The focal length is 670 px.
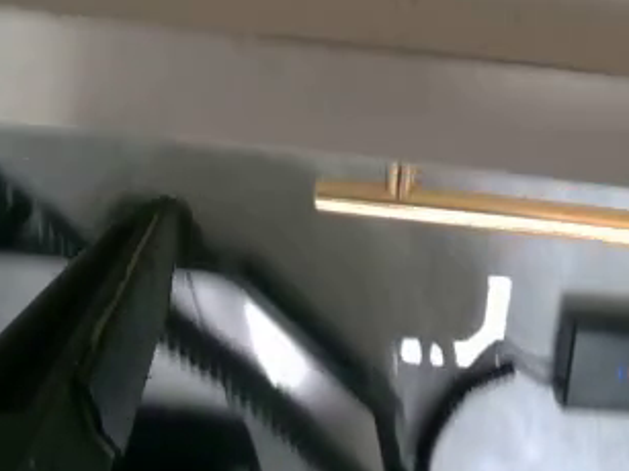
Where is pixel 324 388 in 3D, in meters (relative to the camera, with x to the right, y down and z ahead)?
(0.008, 0.101, 0.444)

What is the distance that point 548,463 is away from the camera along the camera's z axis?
73.8 cm

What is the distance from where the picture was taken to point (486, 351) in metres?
0.703

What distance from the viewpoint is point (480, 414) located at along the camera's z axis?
72.8 cm

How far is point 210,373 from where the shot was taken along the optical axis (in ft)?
1.439

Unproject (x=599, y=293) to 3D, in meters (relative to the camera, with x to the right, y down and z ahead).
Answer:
(0.301, 0.062, 0.680)

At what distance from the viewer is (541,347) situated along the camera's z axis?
2.304 ft

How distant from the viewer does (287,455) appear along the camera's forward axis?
441mm

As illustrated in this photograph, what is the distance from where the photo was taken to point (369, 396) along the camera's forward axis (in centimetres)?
46.3

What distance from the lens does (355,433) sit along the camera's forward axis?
1.475 ft

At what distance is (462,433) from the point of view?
28.89 inches

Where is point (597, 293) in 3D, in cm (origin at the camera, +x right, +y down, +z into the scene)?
(29.9, 6.2, 68.0)
